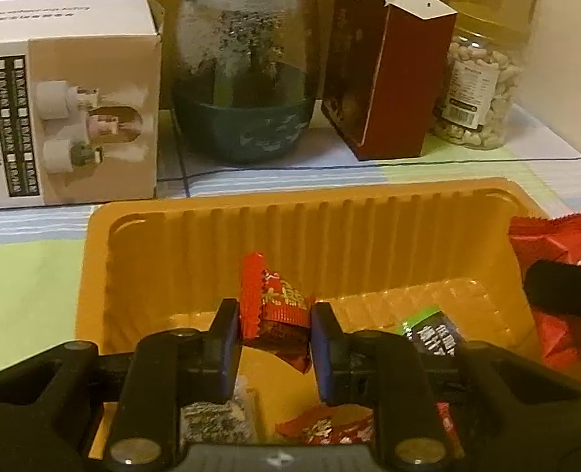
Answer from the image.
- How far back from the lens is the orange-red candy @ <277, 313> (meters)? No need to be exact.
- 0.15 meters, roughly.
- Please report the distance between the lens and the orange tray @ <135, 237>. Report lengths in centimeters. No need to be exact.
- The camera is 25 centimeters from the orange tray @ <135, 237>.
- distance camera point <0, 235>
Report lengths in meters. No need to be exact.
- 0.31 meters, roughly.
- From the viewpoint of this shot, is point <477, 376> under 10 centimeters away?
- Yes.
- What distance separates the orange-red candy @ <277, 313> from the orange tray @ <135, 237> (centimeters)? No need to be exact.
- That's roughly 13 centimeters.
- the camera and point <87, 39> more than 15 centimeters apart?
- Yes.
